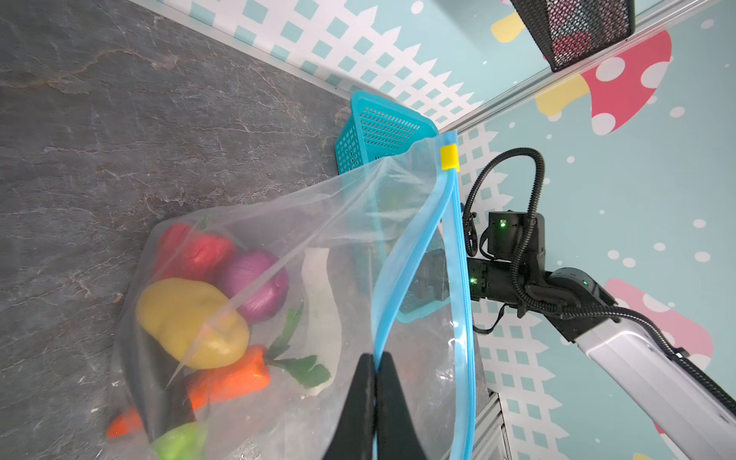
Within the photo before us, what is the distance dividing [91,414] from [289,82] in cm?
46.7

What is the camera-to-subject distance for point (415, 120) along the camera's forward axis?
53.8 centimetres

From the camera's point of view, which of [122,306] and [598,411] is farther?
[598,411]

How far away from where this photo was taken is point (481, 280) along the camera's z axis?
37.8 centimetres

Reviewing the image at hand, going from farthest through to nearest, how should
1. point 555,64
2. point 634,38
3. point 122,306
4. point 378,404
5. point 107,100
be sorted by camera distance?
point 634,38 → point 555,64 → point 107,100 → point 122,306 → point 378,404

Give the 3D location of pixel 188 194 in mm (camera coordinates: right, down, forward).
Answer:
(-227, -31, 316)

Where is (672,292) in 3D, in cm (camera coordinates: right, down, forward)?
(57.5, 12.8, 49.4)

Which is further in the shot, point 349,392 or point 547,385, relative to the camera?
point 547,385

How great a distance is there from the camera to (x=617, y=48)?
55.9cm

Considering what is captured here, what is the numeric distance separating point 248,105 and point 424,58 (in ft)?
1.213

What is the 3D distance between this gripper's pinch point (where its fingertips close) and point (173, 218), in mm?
311

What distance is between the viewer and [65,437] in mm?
218

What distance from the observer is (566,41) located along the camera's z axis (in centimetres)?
33.1

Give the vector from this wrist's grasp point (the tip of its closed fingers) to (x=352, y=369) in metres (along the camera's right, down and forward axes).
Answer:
(-0.017, 0.069, 0.129)

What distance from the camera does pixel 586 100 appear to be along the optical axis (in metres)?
0.596

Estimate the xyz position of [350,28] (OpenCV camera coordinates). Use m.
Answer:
(-0.041, -0.319, 0.454)

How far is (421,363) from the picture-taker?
12.8cm

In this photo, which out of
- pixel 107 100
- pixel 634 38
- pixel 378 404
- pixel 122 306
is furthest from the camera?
pixel 634 38

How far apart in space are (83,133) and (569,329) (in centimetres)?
57.3

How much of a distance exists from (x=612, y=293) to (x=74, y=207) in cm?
87.7

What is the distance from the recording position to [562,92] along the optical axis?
63.1 centimetres

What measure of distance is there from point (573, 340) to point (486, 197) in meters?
0.498

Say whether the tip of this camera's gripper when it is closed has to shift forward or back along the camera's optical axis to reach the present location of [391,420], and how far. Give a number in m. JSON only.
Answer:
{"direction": "back", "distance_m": 0.030}

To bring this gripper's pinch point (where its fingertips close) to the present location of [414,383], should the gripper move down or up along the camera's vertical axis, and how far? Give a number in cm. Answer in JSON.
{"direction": "down", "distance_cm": 2.6}

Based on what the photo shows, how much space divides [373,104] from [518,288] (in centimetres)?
35.2

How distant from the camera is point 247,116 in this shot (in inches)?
15.37

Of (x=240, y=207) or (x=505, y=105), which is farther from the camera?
(x=505, y=105)
